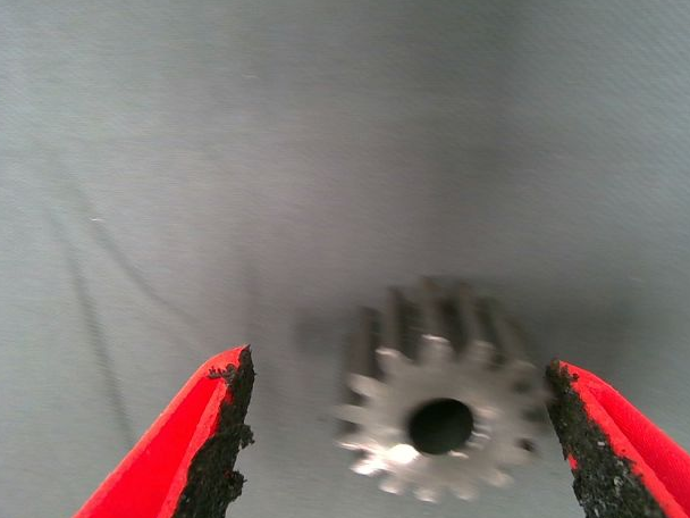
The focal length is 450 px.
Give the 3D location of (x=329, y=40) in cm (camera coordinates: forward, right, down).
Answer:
(8.6, -0.3, -4.2)

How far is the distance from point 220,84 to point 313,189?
2.8cm

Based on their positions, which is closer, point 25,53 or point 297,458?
point 25,53

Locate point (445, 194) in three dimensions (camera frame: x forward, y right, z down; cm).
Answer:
(9.7, 2.2, -1.4)

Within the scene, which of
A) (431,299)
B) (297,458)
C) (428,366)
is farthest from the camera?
(297,458)

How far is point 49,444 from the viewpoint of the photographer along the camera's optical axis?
5.46 inches

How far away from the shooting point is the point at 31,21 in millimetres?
88

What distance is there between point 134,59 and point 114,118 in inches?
0.52

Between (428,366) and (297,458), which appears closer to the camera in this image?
(428,366)

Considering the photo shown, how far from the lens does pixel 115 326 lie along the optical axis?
117 millimetres

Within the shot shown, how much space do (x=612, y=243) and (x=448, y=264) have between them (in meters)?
0.038

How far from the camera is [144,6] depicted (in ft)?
0.281

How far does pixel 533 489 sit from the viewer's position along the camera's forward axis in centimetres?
13.3

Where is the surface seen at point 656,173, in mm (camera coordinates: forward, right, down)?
(92, 67, -18)

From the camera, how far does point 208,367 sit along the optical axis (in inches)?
3.24

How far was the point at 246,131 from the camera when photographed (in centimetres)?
9.4

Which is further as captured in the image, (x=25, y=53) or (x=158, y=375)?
(x=158, y=375)

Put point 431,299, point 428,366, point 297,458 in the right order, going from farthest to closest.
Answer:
point 297,458
point 431,299
point 428,366

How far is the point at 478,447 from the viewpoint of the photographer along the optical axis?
0.088 meters

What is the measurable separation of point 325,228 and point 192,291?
0.124 ft

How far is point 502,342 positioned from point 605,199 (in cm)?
4.1

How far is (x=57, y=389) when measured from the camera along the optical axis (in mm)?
128

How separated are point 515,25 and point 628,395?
98 mm
